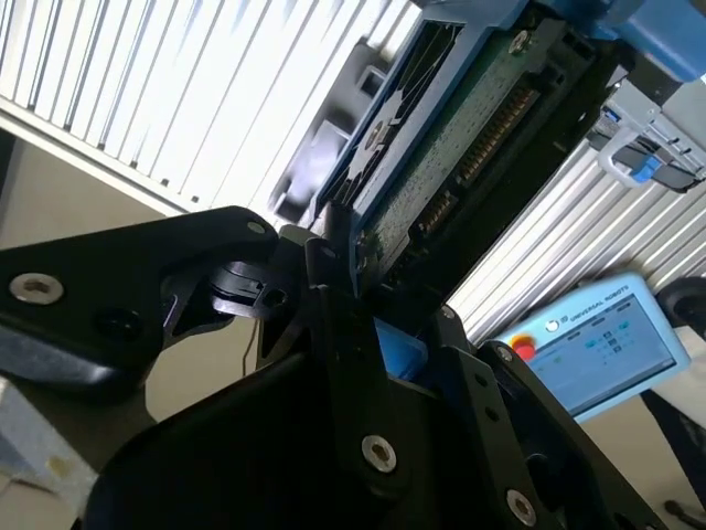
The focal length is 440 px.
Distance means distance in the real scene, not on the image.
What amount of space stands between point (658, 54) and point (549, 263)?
522mm

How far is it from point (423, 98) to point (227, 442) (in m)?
0.112

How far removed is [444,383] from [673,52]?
8.3 centimetres

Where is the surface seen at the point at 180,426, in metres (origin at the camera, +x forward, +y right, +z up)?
(0.065, -0.026, -0.025)

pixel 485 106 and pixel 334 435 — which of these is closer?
pixel 334 435

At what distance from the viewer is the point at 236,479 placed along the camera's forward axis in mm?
62

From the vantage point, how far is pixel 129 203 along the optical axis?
142.2cm

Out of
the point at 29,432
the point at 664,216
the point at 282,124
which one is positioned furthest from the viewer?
the point at 664,216

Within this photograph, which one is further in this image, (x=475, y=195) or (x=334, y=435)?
(x=475, y=195)

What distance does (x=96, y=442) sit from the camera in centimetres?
6.1

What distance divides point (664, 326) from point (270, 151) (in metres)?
0.560

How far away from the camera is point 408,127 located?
137mm

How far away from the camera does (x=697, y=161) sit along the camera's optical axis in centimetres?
33.6

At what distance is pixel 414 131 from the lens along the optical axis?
0.131m

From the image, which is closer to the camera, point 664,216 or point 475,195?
point 475,195

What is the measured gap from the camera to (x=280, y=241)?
0.389ft

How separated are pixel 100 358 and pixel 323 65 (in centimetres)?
45.8

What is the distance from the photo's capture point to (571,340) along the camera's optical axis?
0.592 meters

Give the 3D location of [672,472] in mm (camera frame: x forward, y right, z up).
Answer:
(1938, 1440, -937)

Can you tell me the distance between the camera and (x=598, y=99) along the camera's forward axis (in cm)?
9.6

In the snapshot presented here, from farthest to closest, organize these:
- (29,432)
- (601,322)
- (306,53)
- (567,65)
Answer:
(601,322), (306,53), (567,65), (29,432)

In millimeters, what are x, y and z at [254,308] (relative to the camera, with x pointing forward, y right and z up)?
(110, -24, -11)

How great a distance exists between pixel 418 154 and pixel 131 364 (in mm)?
95
